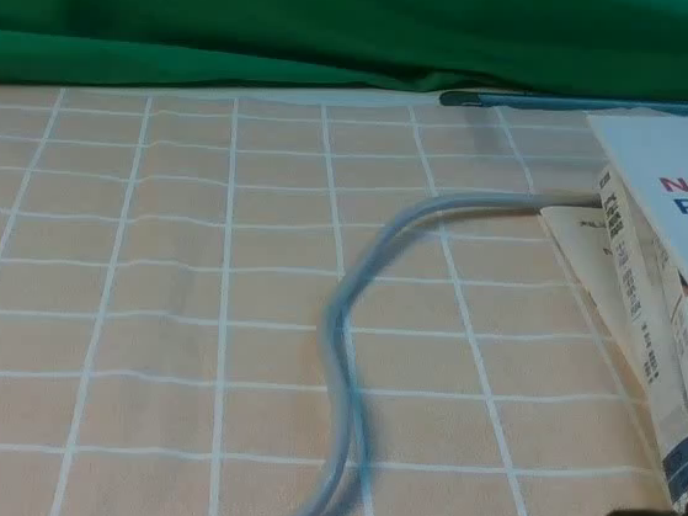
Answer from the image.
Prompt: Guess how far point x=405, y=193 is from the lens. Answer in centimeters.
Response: 48 cm

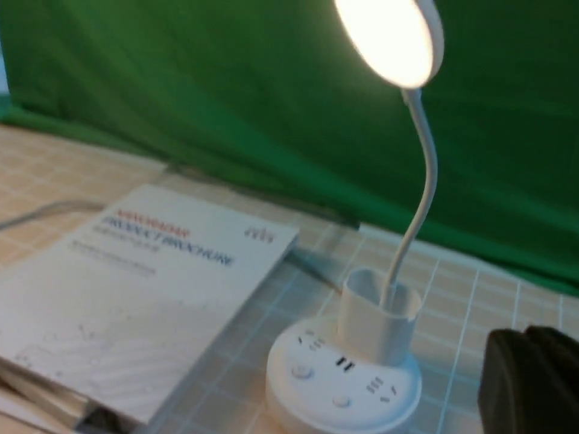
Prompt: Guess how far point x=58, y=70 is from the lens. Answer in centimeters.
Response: 79 cm

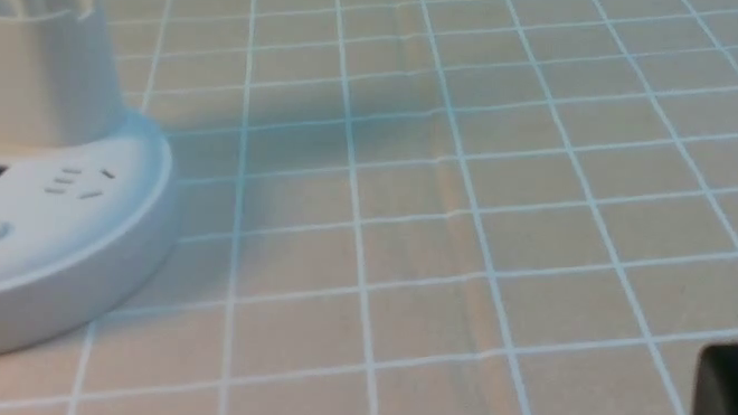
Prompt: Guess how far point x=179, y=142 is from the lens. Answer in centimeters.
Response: 46 cm

